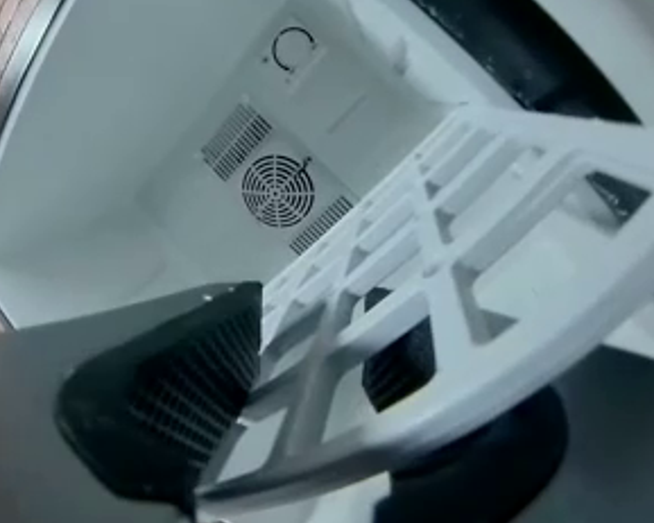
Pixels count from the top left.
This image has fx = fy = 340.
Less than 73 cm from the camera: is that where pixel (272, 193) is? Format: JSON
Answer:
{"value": true}
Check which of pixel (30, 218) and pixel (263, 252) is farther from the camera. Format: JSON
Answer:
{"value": "pixel (263, 252)"}
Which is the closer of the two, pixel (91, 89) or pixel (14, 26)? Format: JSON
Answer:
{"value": "pixel (91, 89)"}
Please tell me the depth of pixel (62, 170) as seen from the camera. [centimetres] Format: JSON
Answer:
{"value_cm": 24.1}
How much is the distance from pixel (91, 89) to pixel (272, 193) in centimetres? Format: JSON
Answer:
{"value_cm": 20.9}
